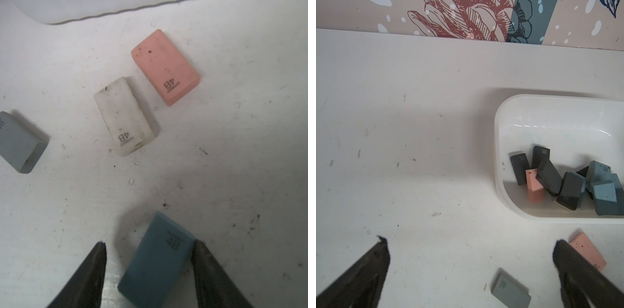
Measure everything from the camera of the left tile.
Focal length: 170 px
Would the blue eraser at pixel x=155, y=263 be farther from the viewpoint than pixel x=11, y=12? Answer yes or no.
no

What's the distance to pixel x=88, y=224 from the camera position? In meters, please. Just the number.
0.111

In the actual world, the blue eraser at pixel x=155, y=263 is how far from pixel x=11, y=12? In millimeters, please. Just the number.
231

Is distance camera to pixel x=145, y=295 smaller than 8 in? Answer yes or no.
yes

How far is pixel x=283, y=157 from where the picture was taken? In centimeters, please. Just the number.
10.1

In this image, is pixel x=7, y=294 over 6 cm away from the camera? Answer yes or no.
yes

